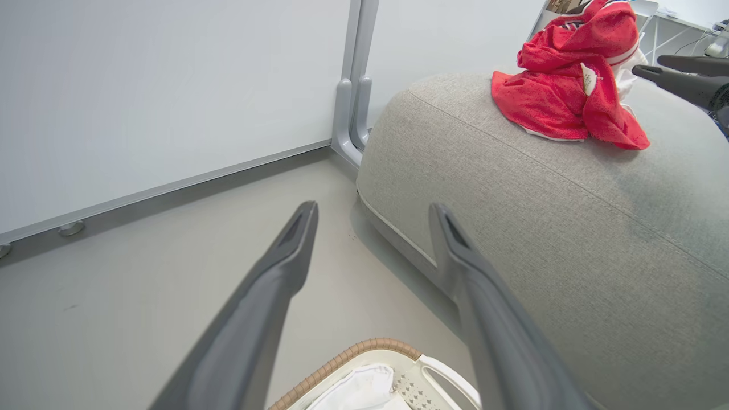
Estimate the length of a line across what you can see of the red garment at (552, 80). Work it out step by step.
True span: about 14.0 cm
Edges: (491, 87), (613, 75)
Apparent span = sqrt((613 - 491)^2 + (87 - 75)^2) = 123 px
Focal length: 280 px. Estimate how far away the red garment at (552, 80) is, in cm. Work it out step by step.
Depth = focal length * true span / apparent span = 280 * 14.0 / 123 = 31.9 cm
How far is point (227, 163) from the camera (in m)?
0.550
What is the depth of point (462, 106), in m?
0.376
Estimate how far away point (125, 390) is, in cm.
30.9
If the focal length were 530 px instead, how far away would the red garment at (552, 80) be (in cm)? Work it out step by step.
Depth = focal length * true span / apparent span = 530 * 14.0 / 123 = 60.3 cm
